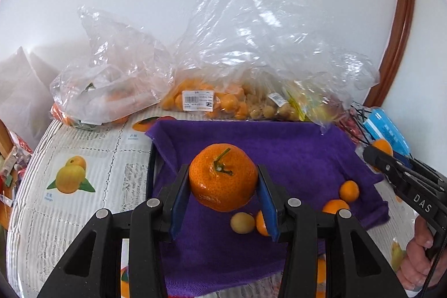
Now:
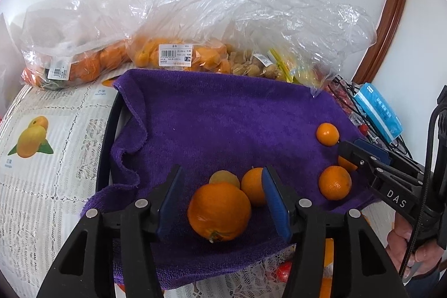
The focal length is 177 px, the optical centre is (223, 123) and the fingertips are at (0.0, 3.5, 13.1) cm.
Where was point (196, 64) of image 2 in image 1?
[217, 109]
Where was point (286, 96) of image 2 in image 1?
[298, 134]
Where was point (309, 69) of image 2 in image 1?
[318, 108]
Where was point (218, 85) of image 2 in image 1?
[236, 131]
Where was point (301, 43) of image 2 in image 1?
[310, 88]
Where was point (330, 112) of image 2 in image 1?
[338, 145]
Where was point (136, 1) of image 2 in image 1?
[160, 62]
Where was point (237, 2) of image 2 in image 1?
[250, 57]
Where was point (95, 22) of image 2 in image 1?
[123, 76]
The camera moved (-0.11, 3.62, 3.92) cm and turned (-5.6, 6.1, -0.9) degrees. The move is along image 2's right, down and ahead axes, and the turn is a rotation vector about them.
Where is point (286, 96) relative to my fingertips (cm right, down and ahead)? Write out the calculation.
Same point in image 1: (298, 134)
Lens distortion: too large to triangulate
Depth by eye ≈ 27.4 cm
Right of the camera ≈ 10.4 cm
Down from the camera ≈ -4.5 cm
From the fingertips = (right, down, depth) − fingertips = (10.4, -4.5, 27.4) − (0.0, 3.5, 13.1) = (10.4, -8.0, 14.3) cm
Between the fingers? no
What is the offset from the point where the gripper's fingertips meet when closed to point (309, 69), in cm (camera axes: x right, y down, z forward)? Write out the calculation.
Same point in image 1: (318, 108)
Lens distortion: too large to triangulate
Depth by eye ≈ 24.2 cm
Right of the camera ≈ 13.3 cm
Down from the camera ≈ -8.4 cm
From the fingertips = (right, down, depth) − fingertips = (13.3, -8.4, 24.2) − (0.0, 3.5, 13.1) = (13.3, -11.9, 11.1) cm
Between the fingers? no
